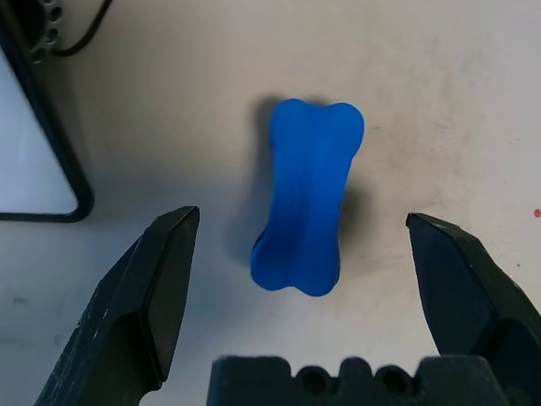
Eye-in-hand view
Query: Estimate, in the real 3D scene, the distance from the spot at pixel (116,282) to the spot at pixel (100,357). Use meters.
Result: About 0.018 m apart.
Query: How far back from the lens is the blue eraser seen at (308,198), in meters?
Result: That's 0.122 m.
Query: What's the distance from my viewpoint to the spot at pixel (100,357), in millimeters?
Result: The camera is 64 mm from the spot at pixel (100,357).
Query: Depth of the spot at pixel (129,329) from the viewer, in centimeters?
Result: Maybe 7.3 cm.
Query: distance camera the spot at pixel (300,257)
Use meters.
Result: Maybe 0.123 m.
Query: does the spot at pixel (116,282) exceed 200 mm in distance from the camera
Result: no
